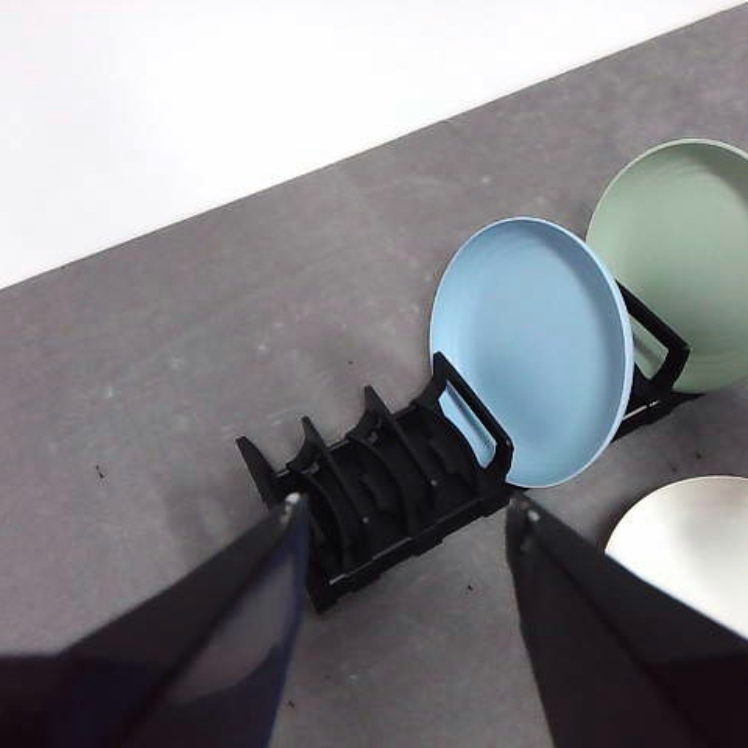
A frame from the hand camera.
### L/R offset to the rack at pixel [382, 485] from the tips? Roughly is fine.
left: 2 centimetres

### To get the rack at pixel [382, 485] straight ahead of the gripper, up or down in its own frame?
down

